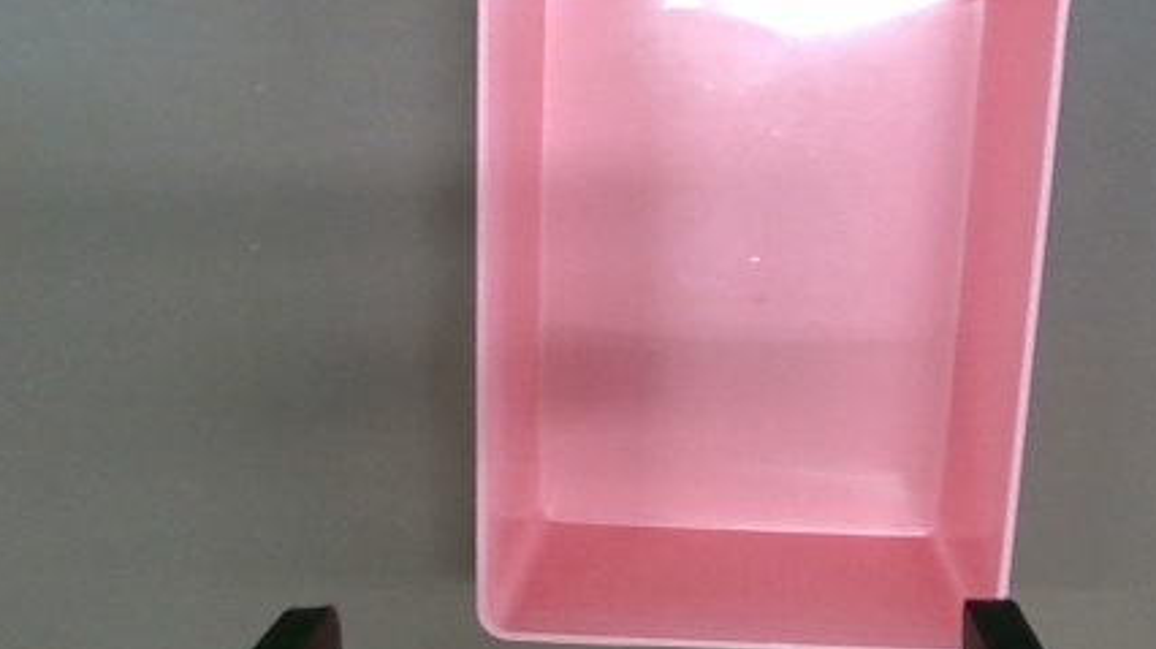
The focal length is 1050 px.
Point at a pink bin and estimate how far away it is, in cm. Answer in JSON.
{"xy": [758, 278], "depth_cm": 54.9}
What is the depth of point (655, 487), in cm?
57.2
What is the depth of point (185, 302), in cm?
55.3
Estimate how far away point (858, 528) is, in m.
0.58
